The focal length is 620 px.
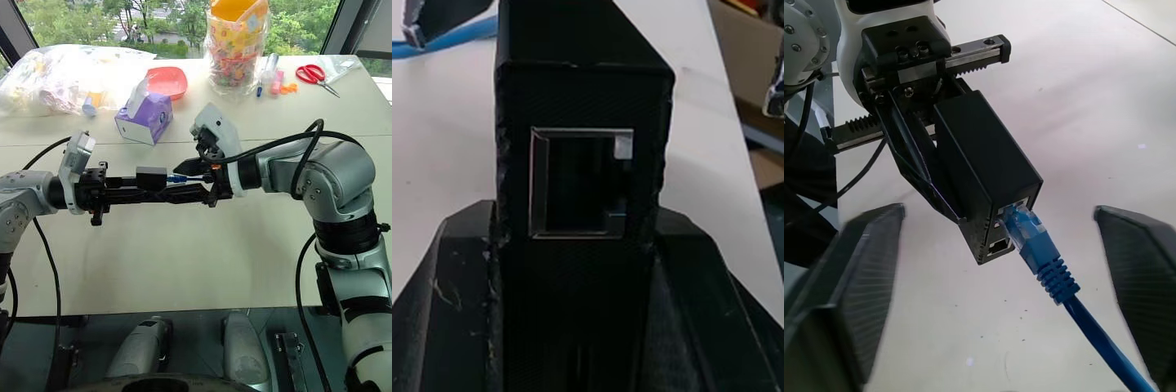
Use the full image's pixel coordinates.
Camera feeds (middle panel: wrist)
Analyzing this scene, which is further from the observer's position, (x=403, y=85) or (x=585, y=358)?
(x=403, y=85)

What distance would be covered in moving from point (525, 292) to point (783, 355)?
31 mm

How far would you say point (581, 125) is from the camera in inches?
2.94

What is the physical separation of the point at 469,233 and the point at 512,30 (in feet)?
0.09

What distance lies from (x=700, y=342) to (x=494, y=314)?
0.02 meters

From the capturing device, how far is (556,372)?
8.4cm

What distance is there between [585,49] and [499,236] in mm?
26

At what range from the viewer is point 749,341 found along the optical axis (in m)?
0.07

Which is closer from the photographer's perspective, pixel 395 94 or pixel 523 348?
pixel 523 348

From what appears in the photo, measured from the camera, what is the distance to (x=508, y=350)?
82 mm

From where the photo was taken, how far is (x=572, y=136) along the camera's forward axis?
75 millimetres

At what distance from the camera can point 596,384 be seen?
0.280ft

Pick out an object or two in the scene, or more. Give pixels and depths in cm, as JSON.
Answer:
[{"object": "box", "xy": [574, 206], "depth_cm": 7.7}]

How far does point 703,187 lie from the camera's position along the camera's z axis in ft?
1.21

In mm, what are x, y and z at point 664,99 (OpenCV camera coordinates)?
(9, -12, 75)

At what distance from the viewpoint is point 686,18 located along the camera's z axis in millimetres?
584

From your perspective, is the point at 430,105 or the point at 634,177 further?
the point at 430,105

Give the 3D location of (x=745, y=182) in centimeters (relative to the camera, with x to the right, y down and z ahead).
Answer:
(9.6, -0.9, 39.5)
